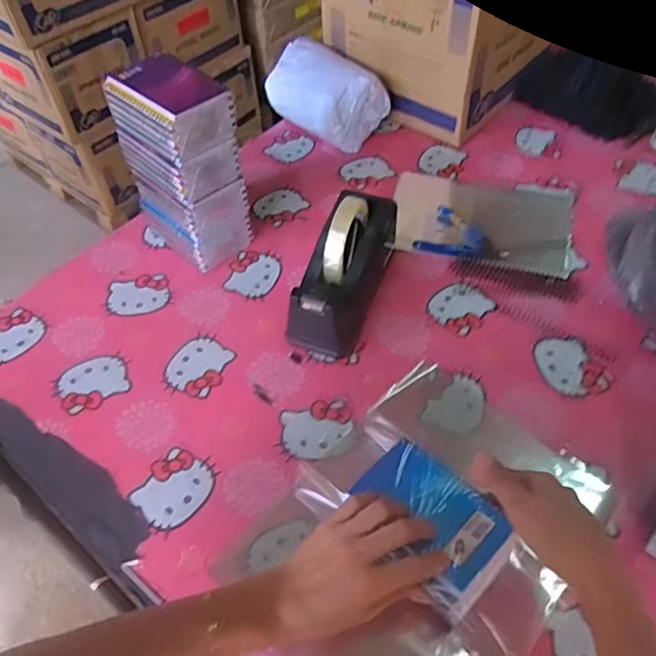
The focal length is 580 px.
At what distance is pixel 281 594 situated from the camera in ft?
1.485

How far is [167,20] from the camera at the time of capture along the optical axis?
1979 mm

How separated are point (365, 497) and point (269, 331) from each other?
11.73 inches

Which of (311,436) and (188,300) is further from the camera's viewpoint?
(188,300)

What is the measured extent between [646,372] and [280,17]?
223.0 cm

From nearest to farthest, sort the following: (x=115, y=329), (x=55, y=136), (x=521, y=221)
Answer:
(x=115, y=329), (x=521, y=221), (x=55, y=136)

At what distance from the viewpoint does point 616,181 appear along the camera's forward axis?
0.894 m

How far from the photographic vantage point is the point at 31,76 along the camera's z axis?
1.799 metres

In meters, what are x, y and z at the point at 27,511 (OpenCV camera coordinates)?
(-0.320, 0.196, 0.615)

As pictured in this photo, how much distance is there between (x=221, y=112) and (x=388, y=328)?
1.068 feet

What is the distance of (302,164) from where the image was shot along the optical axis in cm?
96.4

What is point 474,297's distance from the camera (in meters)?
0.752

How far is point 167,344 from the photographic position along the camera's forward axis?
2.366ft

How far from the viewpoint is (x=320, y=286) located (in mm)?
673

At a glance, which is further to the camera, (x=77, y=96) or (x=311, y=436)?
(x=77, y=96)

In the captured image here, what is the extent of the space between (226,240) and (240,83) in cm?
181.9

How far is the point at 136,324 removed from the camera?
748 mm

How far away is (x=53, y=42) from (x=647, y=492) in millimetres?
1903

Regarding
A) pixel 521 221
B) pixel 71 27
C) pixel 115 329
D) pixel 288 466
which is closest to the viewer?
pixel 288 466

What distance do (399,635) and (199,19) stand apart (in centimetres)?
214.1

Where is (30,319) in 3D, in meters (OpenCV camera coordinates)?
(-0.392, -0.012, 0.759)

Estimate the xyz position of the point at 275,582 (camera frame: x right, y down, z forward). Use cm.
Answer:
(-4.2, 20.2, 45.8)

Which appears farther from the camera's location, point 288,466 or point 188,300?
point 188,300
